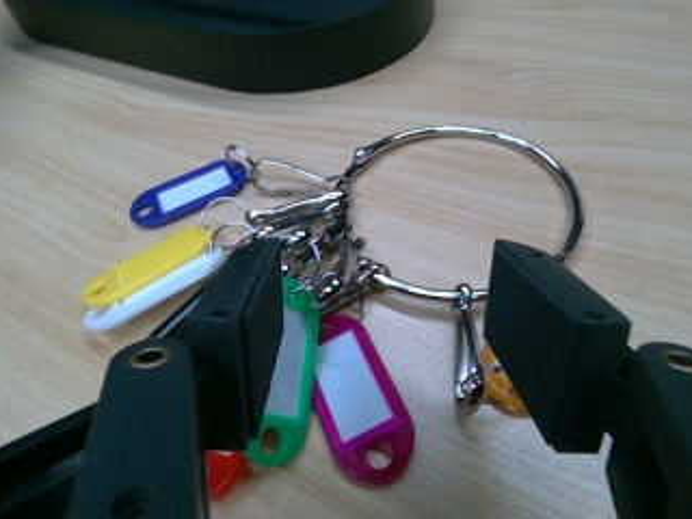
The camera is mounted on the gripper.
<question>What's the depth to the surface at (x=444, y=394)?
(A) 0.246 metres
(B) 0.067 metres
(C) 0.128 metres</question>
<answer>(C)</answer>
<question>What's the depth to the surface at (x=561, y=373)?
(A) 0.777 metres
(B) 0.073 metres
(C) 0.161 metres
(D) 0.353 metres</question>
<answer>(B)</answer>
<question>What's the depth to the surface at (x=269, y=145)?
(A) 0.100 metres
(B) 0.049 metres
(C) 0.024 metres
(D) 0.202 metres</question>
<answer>(D)</answer>
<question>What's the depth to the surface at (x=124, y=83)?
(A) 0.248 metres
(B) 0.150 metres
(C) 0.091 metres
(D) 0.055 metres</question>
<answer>(A)</answer>
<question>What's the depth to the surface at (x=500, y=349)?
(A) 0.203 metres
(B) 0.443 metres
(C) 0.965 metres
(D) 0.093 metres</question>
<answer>(D)</answer>
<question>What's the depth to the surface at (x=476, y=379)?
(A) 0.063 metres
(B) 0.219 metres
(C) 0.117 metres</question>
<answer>(C)</answer>
